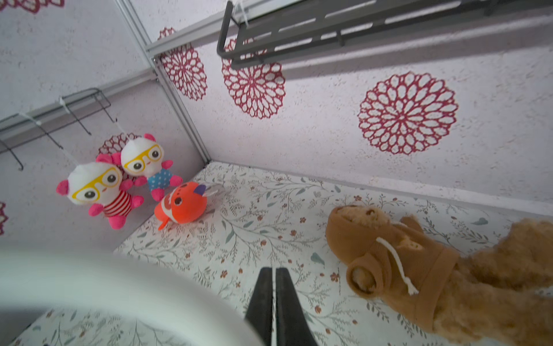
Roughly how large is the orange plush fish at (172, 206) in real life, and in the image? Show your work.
Actual size ≈ 16.8 cm
Endpoints: (154, 211), (206, 197)
Size in the image = sqrt((206 - 154)^2 + (211 - 197)^2) = 54 px
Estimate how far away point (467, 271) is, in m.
0.254
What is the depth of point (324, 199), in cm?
51.1
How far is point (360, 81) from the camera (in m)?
0.398
